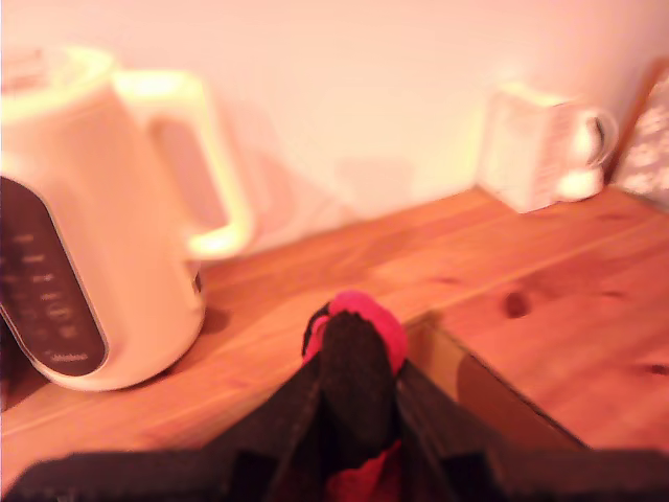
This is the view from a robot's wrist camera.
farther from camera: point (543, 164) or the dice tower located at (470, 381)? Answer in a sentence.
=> For point (543, 164) versus the dice tower located at (470, 381), the deeper object is point (543, 164).
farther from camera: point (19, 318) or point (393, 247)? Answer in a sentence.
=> For point (19, 318) versus point (393, 247), the deeper object is point (393, 247).
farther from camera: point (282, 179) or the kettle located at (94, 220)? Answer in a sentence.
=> For point (282, 179) versus the kettle located at (94, 220), the deeper object is point (282, 179).
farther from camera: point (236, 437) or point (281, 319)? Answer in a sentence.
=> For point (236, 437) versus point (281, 319), the deeper object is point (281, 319).
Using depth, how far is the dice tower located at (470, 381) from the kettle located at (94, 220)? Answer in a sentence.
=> The dice tower located at (470, 381) and the kettle located at (94, 220) are 26.0cm apart.
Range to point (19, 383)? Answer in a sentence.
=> In this image, the depth of point (19, 383) is roughly 42.8cm.
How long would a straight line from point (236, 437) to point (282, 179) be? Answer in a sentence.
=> A string stretched from point (236, 437) to point (282, 179) would measure 47.7cm.
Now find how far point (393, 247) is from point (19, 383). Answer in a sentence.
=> A straight line from point (19, 383) to point (393, 247) would be 41.1cm long.
